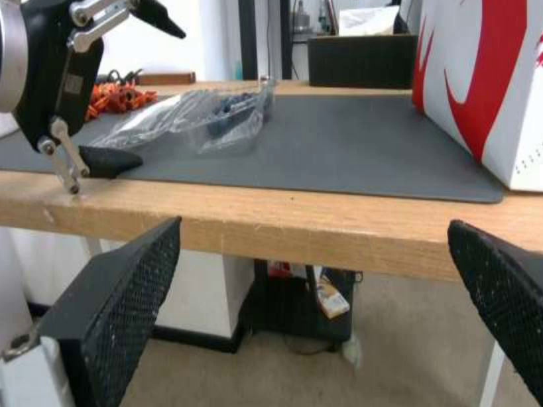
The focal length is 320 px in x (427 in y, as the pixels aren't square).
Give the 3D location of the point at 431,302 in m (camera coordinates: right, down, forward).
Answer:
(0.686, 0.319, 1.330)

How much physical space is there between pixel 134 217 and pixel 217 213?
67 millimetres

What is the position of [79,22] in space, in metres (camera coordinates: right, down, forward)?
(-0.124, -0.088, 0.214)

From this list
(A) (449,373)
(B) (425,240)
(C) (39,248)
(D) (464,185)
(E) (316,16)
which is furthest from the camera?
(E) (316,16)

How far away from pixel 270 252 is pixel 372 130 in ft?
0.735

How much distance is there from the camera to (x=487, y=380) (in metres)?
0.842

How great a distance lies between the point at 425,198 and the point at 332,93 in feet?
1.443

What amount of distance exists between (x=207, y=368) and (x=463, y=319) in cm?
101.3

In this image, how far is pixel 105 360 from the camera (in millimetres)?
73

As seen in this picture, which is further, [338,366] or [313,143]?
[338,366]

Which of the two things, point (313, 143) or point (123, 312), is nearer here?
point (123, 312)

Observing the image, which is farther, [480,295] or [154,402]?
[154,402]

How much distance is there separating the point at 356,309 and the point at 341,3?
1941 millimetres

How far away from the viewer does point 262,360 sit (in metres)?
1.158

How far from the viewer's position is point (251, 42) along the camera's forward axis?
101.1 centimetres

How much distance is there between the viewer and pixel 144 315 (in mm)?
91

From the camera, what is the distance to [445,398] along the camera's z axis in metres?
0.989

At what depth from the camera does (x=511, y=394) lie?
96.1 centimetres

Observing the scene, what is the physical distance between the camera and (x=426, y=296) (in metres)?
1.361

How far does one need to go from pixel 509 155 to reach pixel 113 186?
1.050ft

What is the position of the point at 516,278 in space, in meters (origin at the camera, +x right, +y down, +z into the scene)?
(0.065, 0.015, 0.081)

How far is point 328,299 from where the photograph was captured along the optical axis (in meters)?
1.222

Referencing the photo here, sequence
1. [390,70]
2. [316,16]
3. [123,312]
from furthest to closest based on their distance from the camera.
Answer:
[316,16] > [390,70] > [123,312]
